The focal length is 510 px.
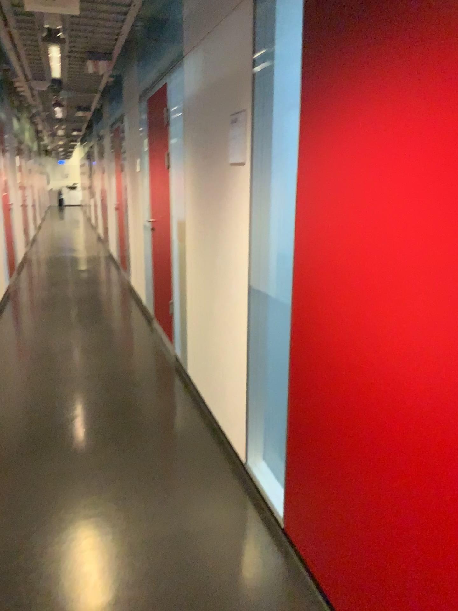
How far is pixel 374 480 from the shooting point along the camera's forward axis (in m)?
1.34

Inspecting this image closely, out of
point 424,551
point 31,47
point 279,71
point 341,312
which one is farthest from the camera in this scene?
point 31,47

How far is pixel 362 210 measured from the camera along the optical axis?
1325 millimetres

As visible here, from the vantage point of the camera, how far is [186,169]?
10.3ft

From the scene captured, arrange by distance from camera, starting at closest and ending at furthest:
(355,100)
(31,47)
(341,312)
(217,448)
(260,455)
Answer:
(355,100) → (341,312) → (260,455) → (217,448) → (31,47)

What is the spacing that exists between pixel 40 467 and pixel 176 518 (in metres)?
0.82

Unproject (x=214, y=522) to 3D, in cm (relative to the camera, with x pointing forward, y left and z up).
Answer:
(217, 6, -96)

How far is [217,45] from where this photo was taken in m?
2.40

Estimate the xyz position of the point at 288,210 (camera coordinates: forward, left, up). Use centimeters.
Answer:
(196, -23, 34)

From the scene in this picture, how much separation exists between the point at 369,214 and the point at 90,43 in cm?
288

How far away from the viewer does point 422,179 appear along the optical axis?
1.11 m

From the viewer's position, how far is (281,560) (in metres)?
1.95

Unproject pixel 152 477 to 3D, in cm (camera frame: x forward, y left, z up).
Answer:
(250, 37, -88)

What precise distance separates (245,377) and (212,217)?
84 cm

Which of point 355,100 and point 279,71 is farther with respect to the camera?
point 279,71

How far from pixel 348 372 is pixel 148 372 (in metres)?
2.64

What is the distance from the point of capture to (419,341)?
3.76 ft

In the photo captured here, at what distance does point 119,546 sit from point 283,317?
1.13 m

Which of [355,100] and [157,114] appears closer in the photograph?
[355,100]

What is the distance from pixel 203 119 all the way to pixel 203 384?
1501 millimetres

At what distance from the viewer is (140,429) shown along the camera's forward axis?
2984 mm

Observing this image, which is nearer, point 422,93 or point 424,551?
point 422,93

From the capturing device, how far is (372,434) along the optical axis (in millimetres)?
1340
